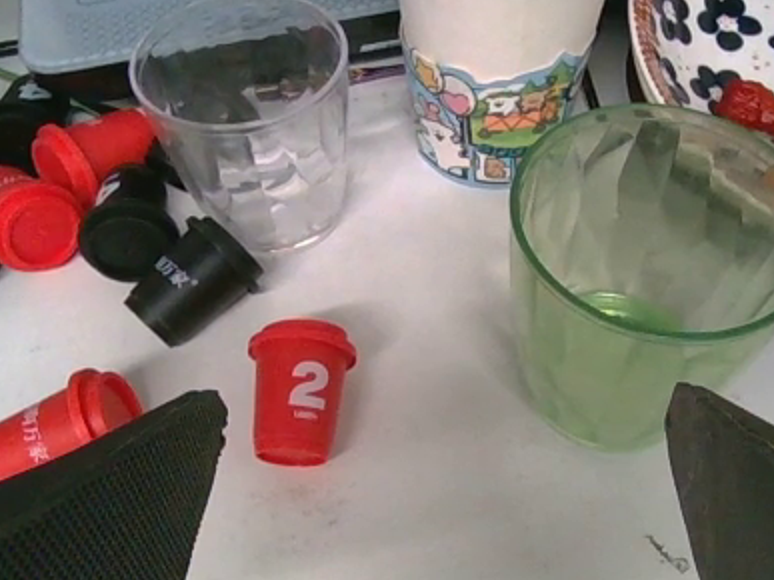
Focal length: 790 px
Counting pixel rows from the top of the image, which of the black side-lying capsule at (189,285) or the red side-lying capsule at (57,425) has the lower row index?
the black side-lying capsule
Which way in the image would the red side-lying capsule at (57,425) need to slide to cover the black side-lying capsule at (189,285), left or right?
right
If every pixel's x is replaced by the image width minus x, which side of the black side-lying capsule at (189,285) does the red side-lying capsule at (57,425) land on, left or right?
right
